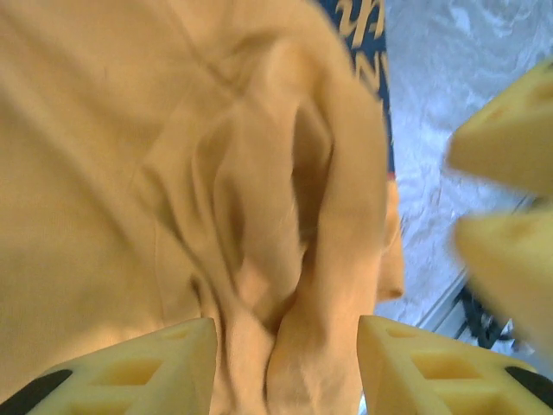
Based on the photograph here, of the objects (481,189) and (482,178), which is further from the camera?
(481,189)

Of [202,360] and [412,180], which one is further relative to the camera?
[412,180]

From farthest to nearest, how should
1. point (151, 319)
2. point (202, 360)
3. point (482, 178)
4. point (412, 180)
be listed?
point (412, 180) → point (151, 319) → point (482, 178) → point (202, 360)

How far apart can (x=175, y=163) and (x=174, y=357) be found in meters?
0.078

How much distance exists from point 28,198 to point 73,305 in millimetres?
41

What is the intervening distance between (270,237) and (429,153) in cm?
20.4

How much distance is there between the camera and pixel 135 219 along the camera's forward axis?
0.414 feet

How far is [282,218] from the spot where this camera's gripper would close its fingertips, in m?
0.038

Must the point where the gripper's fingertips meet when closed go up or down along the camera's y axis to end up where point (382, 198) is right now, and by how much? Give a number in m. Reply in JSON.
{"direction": "up", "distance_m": 0.038}

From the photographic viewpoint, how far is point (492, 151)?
0.101 meters

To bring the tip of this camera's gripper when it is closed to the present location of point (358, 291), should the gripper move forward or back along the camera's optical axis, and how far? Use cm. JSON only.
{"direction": "forward", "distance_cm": 3.6}

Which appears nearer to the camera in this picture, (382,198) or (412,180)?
(382,198)

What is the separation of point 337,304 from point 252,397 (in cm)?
5.8

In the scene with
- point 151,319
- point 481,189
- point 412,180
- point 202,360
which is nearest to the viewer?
point 202,360

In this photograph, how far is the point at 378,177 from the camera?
4.78 inches

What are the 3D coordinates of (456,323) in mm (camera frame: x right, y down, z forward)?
(157, 103, 300)

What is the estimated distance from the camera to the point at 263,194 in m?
0.111

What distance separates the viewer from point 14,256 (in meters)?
0.114

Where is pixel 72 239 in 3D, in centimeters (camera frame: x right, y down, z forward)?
(-7.5, 1.1, 12.1)

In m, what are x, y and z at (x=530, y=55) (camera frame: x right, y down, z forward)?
(0.282, -0.172, 0.378)

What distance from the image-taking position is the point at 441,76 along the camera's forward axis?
27.7 centimetres

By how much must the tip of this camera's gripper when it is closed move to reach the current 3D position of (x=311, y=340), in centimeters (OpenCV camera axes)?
(1.1, 1.6, 3.9)

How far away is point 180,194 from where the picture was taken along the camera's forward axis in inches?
5.00

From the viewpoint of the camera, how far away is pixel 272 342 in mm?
144

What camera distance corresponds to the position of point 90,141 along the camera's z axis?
0.121 meters

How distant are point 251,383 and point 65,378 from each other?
0.310 feet

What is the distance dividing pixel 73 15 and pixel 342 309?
141mm
